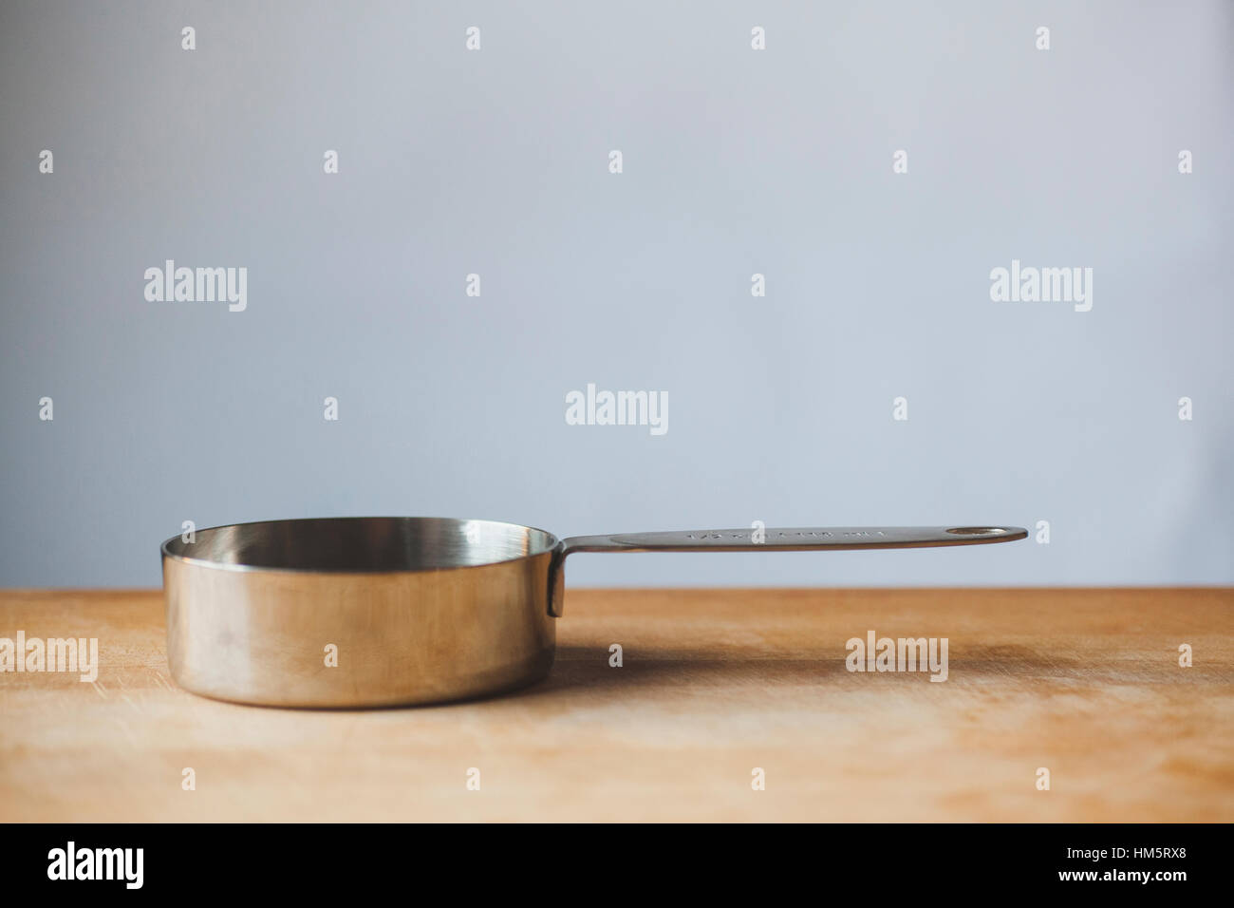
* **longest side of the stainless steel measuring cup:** 17.8cm
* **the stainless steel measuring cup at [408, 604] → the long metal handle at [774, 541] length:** 7.8cm
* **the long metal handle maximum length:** 10.3cm
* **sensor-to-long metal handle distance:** 36.3cm
